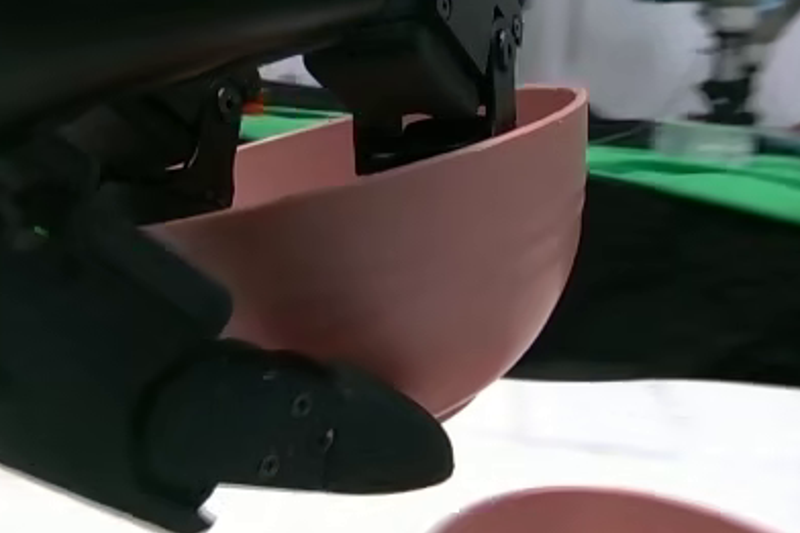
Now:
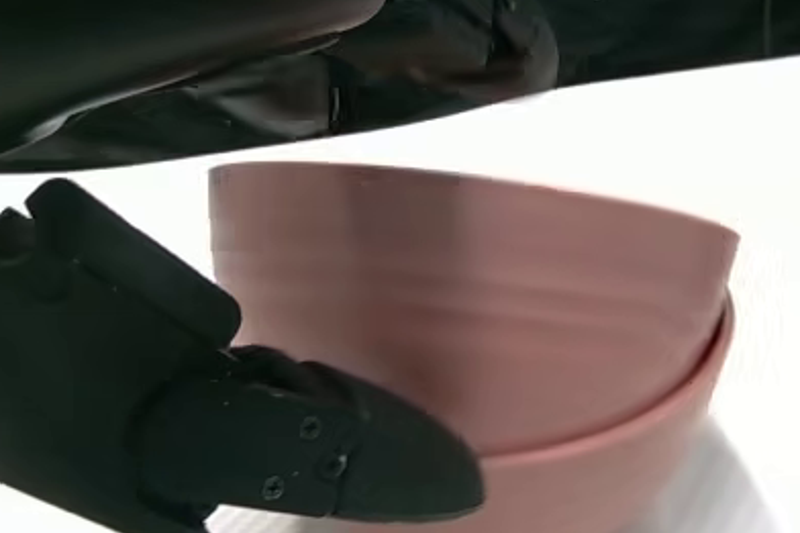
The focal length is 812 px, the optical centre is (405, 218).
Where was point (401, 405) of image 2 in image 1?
on the gripper
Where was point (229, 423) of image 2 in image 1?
on the gripper
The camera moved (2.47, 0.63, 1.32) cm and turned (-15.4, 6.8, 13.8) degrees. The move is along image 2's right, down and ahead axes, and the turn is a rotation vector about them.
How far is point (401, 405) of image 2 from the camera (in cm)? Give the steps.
Match in image 1: it moves with the camera, so can't triangulate
Estimated depth: about 12.1 cm
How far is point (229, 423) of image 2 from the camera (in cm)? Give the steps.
Match in image 1: it moves with the camera, so can't triangulate
Estimated depth: about 10.2 cm
